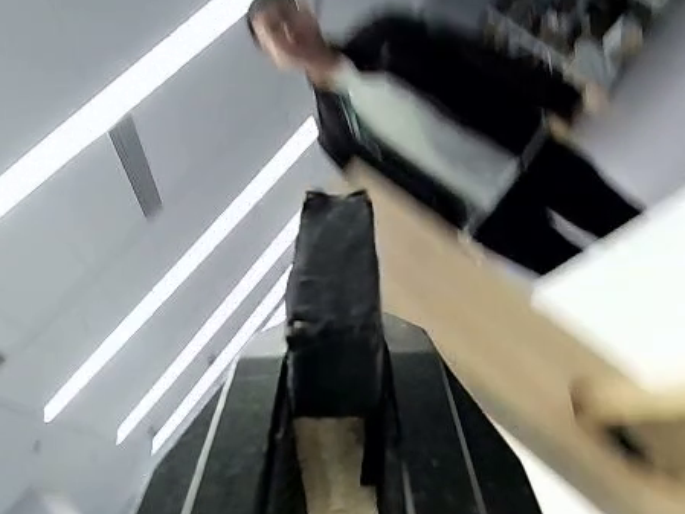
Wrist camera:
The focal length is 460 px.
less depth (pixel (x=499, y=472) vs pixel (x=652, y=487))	Pixel (x=499, y=472).
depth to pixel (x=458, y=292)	14.7 centimeters.
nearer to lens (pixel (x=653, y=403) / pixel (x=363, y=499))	Pixel (x=363, y=499).
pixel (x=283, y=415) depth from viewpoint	6.6 centimeters.
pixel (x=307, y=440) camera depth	6.9 centimeters.
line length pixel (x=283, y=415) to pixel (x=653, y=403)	8.3 centimeters.
